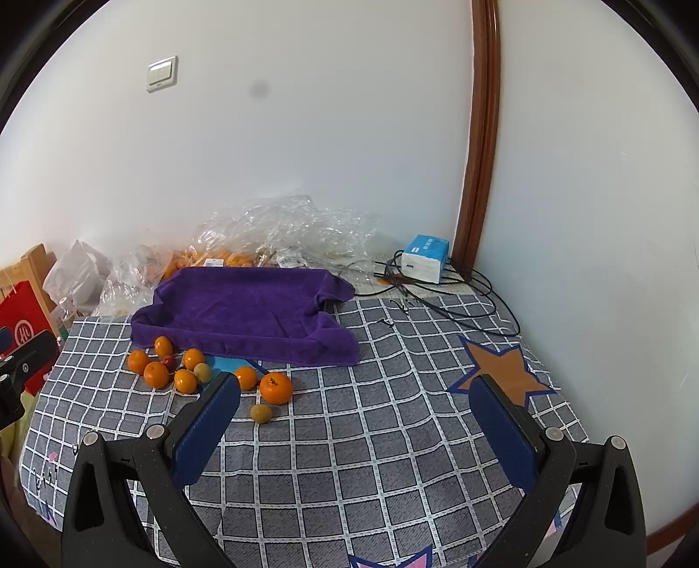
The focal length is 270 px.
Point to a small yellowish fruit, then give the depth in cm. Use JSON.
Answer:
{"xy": [261, 413], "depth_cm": 27.9}

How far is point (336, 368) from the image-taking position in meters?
0.364

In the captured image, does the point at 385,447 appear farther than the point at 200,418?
Yes

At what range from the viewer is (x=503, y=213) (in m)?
0.545

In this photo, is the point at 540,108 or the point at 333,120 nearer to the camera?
the point at 540,108

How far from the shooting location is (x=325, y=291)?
471 mm

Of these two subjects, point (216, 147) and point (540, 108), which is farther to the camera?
point (216, 147)

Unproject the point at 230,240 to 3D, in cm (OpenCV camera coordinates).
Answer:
(-28.9, -13.3, 57.0)

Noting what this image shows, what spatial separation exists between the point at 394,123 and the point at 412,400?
1.903ft

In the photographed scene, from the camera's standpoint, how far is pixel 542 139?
36.4cm

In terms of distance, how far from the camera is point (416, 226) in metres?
0.685

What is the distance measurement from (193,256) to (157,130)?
1.148 feet

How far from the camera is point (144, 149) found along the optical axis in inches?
17.48

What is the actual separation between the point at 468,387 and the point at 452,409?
0.152ft

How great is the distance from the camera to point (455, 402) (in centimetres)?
31.3

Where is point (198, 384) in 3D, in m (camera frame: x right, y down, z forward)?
(-0.213, 0.119, 0.311)

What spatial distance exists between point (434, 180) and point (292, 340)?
53.1cm

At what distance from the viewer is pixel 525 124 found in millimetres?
398
